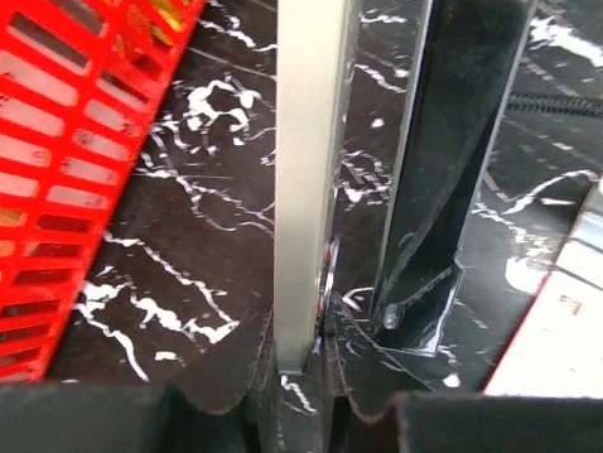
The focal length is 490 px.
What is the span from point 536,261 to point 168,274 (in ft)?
0.610

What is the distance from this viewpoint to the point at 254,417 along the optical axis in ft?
0.278

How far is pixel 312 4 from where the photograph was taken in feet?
0.244

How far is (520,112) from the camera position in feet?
0.727

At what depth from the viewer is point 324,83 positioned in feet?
0.262

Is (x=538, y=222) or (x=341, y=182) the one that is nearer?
(x=538, y=222)

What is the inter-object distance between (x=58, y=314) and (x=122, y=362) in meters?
0.044

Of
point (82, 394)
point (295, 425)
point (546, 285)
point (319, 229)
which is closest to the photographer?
point (82, 394)

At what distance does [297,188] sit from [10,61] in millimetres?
157

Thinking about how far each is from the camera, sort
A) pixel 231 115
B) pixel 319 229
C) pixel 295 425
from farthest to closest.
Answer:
pixel 231 115 → pixel 295 425 → pixel 319 229

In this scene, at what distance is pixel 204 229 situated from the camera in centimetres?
26.8

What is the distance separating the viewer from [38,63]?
0.636 ft

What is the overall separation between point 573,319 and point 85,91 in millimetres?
233

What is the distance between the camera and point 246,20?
0.902 feet

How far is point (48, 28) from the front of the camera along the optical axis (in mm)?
192

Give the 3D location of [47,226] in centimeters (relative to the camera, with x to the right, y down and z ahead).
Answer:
(-12.3, 0.0, 23.8)

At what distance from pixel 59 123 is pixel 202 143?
7.7cm

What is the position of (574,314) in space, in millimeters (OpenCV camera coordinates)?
(115, 37, 203)

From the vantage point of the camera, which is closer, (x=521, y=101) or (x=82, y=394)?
(x=82, y=394)

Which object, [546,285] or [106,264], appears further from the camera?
[106,264]

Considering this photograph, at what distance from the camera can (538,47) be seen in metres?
0.223

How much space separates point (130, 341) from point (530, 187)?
221 mm

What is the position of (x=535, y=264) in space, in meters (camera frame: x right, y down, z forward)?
(0.102, 0.016, 0.212)
